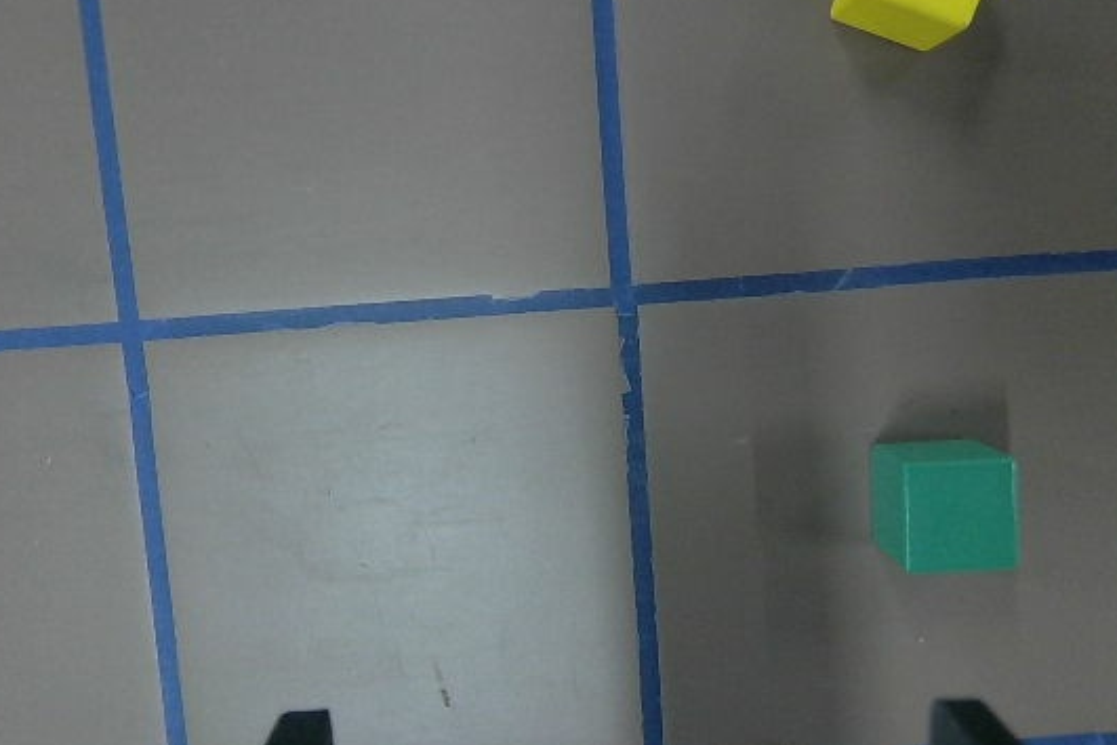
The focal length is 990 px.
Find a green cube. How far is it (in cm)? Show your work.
Position in the image: (943, 497)
Edge pixels: (871, 506), (1017, 506)
Span in pixels = 1017 - 871 = 146 px
Actual span: about 6.4 cm
Depth = focal length * actual span / span in pixels = 990 * 6.4 / 146 = 43.4 cm
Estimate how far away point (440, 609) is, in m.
0.496
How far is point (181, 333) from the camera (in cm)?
47.6
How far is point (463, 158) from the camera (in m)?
0.458
